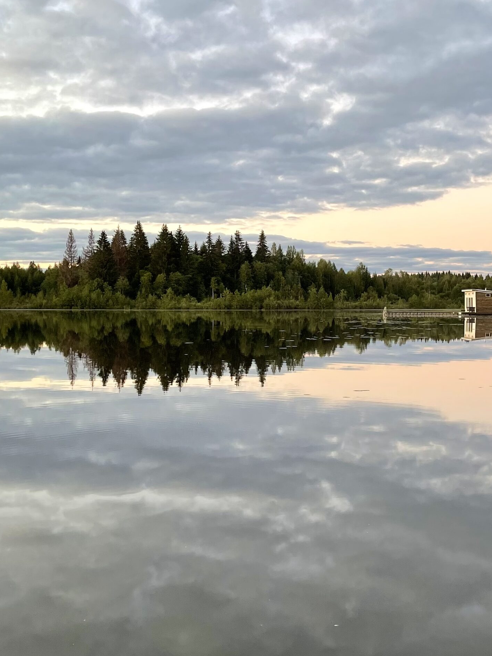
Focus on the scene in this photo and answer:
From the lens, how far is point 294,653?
15.2 ft

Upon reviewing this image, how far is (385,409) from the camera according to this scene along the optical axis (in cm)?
1387

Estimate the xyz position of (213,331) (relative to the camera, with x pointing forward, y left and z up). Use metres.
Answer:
(43.32, 2.34, -0.28)

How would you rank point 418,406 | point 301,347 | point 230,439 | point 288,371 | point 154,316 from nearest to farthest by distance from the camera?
point 230,439 → point 418,406 → point 288,371 → point 301,347 → point 154,316

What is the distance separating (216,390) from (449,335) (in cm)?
2690

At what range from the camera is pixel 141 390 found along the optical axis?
16521 millimetres

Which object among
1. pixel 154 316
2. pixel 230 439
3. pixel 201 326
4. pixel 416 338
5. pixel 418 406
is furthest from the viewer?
pixel 154 316

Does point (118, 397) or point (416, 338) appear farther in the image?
point (416, 338)

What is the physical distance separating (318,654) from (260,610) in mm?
689

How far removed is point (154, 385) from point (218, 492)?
9579mm

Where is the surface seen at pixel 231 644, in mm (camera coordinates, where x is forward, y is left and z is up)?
(4719, 108, -2411)

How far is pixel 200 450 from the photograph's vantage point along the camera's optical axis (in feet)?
33.5

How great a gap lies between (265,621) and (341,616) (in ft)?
2.08

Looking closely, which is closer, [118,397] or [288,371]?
[118,397]

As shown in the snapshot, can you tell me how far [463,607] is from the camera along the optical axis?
5.25 meters

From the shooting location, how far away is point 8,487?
8372 millimetres

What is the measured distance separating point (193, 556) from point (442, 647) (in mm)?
2478

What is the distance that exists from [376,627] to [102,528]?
10.8 feet

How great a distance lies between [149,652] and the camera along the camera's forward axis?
15.2 ft

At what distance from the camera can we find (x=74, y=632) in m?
4.89

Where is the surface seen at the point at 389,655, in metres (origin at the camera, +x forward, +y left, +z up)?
(4.61, -1.07, -2.45)

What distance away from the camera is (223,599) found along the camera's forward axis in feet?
17.4

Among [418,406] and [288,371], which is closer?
[418,406]
